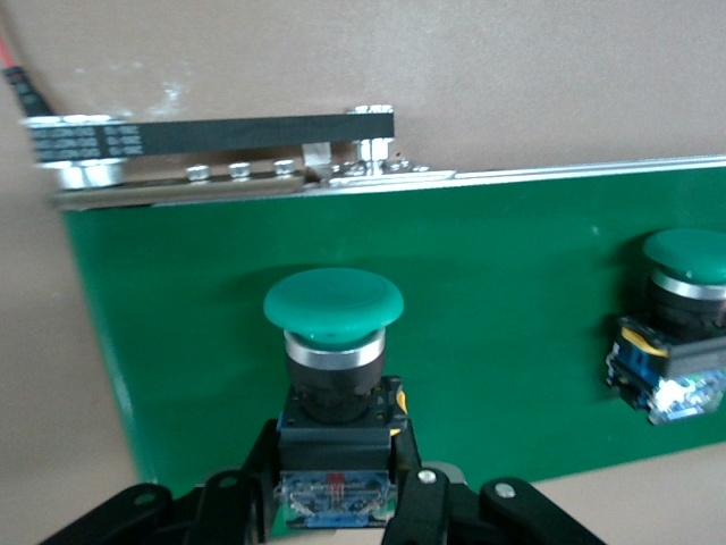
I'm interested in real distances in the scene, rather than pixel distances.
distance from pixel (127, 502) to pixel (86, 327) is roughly 5.6 in
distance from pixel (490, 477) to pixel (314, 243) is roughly 5.5 in
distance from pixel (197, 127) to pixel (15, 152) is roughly 4.0 in
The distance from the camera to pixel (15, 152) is 7.4 in.
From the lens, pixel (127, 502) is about 4.1 in away.
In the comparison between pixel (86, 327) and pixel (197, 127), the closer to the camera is pixel (197, 127).
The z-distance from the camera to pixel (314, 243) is 6.1 in.
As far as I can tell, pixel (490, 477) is 8.0 in from the camera.
